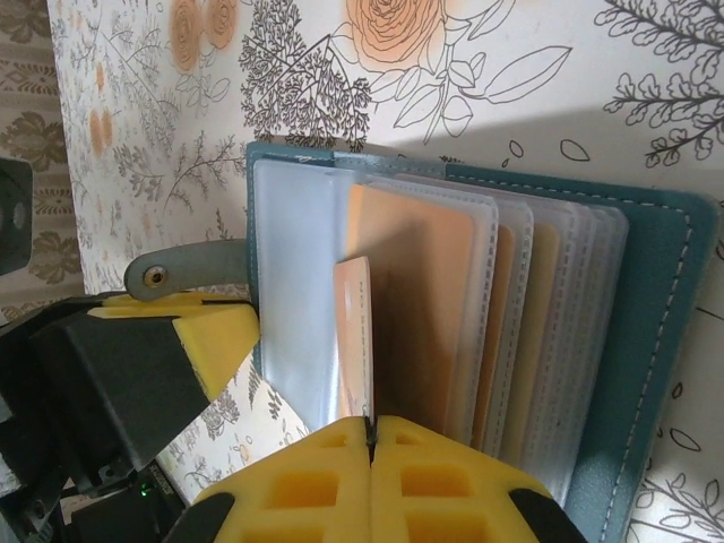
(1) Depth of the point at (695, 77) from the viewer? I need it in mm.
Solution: 75 mm
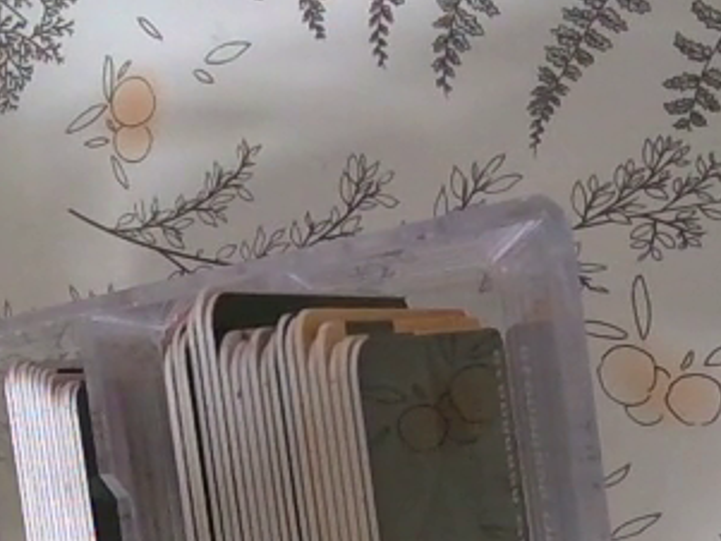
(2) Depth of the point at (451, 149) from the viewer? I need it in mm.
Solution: 159 mm
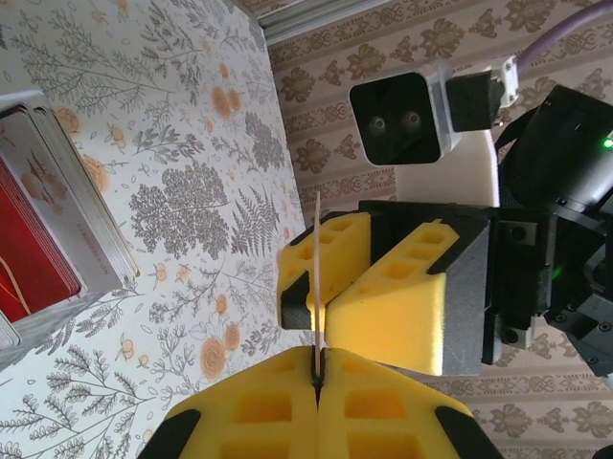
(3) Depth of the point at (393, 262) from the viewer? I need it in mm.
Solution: 131 mm
